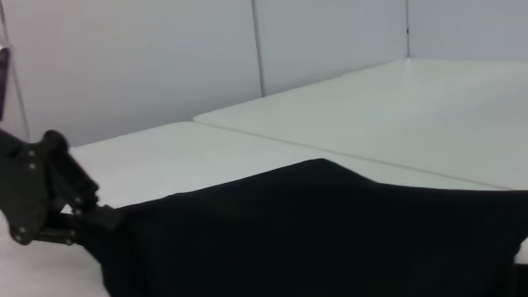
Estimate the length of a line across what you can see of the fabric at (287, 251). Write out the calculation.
Physical size ~ 31.8 cm
Opposite edges: (89, 251), (517, 251)
Apparent size = 517 - 89 = 428 px
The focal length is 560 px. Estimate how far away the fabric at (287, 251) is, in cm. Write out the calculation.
Depth = focal length * physical size / apparent size = 560 * 31.8 / 428 = 41.6 cm
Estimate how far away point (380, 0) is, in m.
1.209
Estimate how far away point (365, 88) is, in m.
1.013
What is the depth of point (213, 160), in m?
0.682
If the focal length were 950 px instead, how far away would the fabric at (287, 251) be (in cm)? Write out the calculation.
Depth = focal length * physical size / apparent size = 950 * 31.8 / 428 = 70.6 cm
